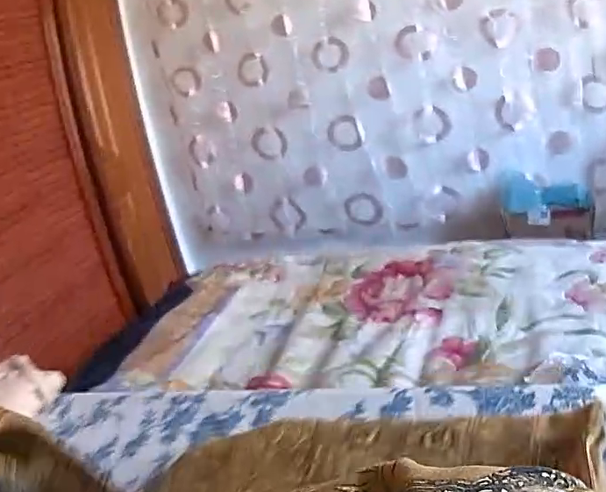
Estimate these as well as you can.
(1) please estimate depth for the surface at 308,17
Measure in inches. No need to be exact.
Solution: I'd estimate 78 in.
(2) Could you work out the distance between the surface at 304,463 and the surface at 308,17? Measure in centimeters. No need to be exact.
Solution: Estimated: 196 cm.
